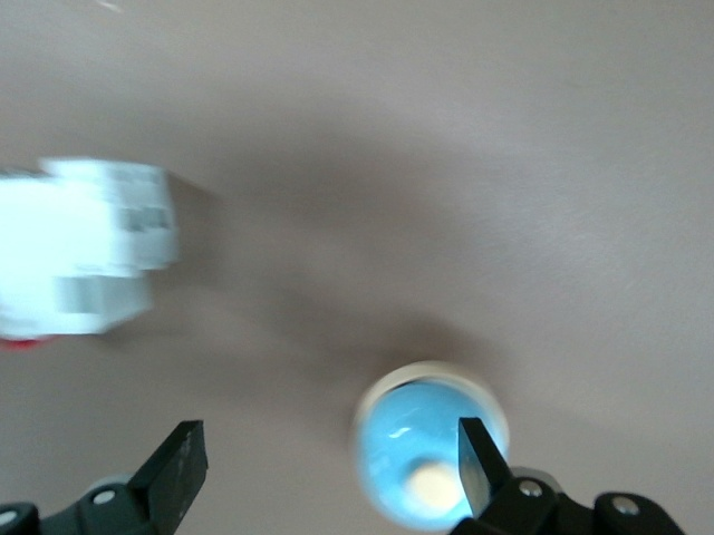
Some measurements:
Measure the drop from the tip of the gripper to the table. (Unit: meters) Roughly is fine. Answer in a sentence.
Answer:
The drop is 0.04 m.
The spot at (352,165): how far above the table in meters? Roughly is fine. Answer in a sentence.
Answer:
Its height is 0.00 m.
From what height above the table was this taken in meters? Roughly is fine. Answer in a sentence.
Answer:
The camera is at 0.19 m.
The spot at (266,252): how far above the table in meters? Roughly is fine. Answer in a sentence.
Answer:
It's 0.00 m up.
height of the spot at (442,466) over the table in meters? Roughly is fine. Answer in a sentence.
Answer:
It's 0.03 m up.
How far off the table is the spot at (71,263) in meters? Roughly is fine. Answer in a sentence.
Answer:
Its height is 0.04 m.
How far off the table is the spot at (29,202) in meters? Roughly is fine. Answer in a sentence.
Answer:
It's 0.04 m up.
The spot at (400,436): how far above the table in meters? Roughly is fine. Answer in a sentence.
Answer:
Its height is 0.03 m.
